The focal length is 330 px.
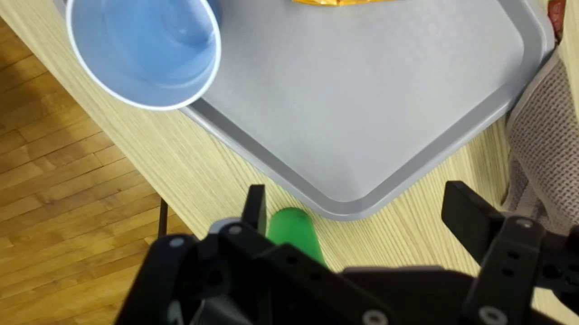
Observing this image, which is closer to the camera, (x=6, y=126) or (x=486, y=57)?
(x=486, y=57)

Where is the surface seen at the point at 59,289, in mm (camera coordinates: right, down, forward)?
(-1076, 605, 1527)

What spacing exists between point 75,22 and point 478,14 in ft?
1.10

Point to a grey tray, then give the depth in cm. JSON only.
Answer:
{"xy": [362, 104], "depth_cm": 35.7}

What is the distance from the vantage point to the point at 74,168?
122.0cm

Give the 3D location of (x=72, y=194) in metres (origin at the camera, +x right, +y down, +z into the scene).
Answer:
(-0.851, 0.140, 1.275)

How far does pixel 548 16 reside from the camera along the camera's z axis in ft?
1.06

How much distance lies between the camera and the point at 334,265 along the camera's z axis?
48.0 centimetres

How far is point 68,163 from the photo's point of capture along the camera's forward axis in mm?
1208

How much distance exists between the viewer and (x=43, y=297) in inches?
61.09

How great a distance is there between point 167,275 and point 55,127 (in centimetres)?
131.6

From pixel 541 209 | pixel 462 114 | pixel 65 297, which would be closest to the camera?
pixel 462 114

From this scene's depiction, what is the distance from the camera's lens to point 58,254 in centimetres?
142.4

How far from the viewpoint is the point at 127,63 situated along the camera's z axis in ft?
0.80

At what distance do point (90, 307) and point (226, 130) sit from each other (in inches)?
67.11

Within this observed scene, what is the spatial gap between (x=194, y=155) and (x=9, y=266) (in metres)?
1.62

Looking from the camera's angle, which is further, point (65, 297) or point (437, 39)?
point (65, 297)

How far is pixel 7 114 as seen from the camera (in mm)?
1112
